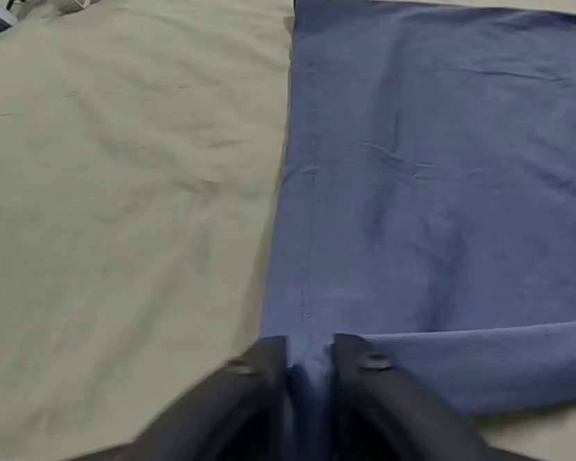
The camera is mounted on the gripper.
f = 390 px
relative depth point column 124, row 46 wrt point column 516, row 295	20.6 centimeters
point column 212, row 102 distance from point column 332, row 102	10.1 centimeters
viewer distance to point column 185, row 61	36.1 centimeters
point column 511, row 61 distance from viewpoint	33.0 centimeters
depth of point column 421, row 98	29.9 centimeters
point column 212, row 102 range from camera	31.4 centimeters
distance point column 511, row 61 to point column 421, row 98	13.5 centimeters
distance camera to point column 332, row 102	30.3 centimeters
